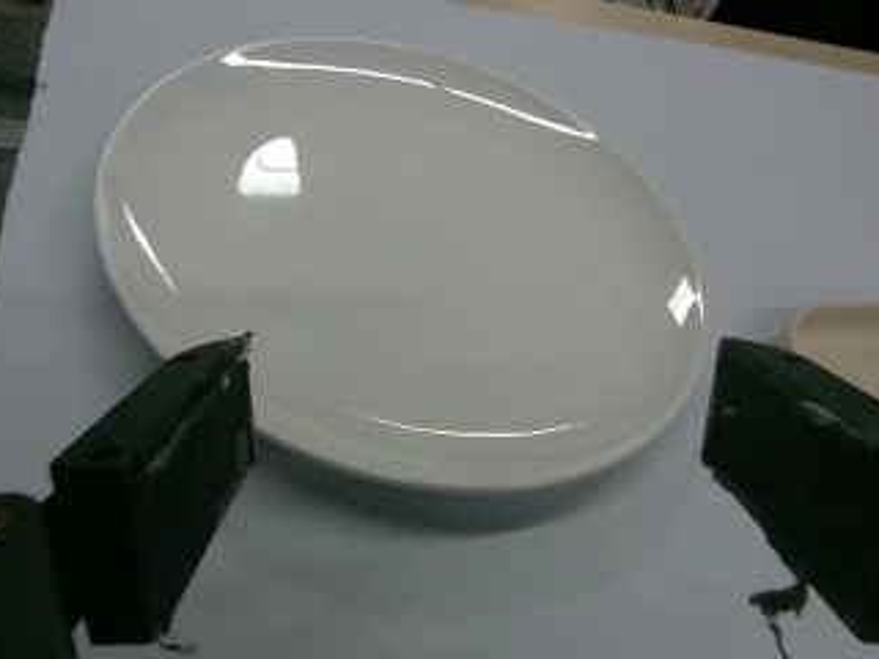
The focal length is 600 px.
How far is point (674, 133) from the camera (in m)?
0.318
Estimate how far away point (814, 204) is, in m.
0.315
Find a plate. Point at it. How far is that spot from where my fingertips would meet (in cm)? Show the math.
Where the fingertips would meet: pixel (484, 369), depth ~ 11.4 cm
Plate: pixel (358, 204), depth ~ 21.4 cm
Ahead = object depth - fingertip depth = 21.4 - 11.4 = 10.0 cm
Right of the fingertips ~ -3.7 cm
Down from the fingertips ~ -5.2 cm
Distance = sqrt(ahead**2 + right**2 + down**2) = sqrt(10.0**2 + (-3.7)**2 + (-5.2)**2) = 11.9 cm
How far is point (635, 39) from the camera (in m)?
0.389
